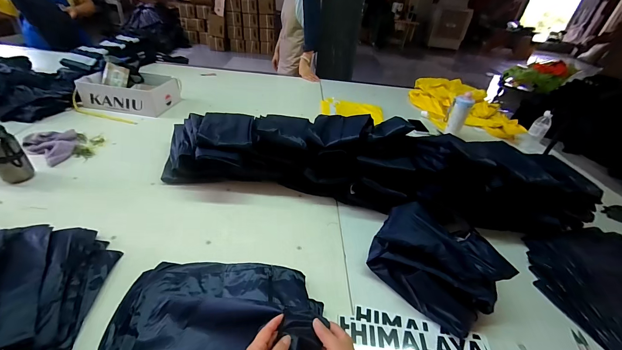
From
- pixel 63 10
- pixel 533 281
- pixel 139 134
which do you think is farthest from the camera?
pixel 63 10

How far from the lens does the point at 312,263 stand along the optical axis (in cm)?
70.6

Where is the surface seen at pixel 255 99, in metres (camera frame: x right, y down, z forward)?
(-0.328, -0.444, 1.609)

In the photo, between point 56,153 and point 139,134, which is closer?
point 56,153

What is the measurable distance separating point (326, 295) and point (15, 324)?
55.9 cm

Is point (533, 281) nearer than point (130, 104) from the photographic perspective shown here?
Yes

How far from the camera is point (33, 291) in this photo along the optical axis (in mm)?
498

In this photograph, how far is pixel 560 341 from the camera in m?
0.612

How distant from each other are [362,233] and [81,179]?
0.884 meters

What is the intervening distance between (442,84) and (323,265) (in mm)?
1645

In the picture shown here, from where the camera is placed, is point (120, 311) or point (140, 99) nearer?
point (120, 311)

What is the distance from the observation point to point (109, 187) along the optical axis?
840 mm

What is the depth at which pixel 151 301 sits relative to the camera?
0.538 metres

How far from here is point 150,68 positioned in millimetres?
1829

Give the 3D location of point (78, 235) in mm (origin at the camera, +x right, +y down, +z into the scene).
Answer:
(-534, 138, 627)

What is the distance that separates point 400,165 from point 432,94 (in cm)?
120.7

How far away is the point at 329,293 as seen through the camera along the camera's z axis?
64.3cm

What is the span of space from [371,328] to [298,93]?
141.3 centimetres

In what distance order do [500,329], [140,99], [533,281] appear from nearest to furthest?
[500,329]
[533,281]
[140,99]

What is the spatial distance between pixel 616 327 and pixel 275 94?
1.647 meters

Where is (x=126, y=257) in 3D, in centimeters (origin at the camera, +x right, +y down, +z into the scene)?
(-44.1, 19.7, 65.1)

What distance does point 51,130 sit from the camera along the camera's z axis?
1.006m

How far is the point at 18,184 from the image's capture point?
0.806m
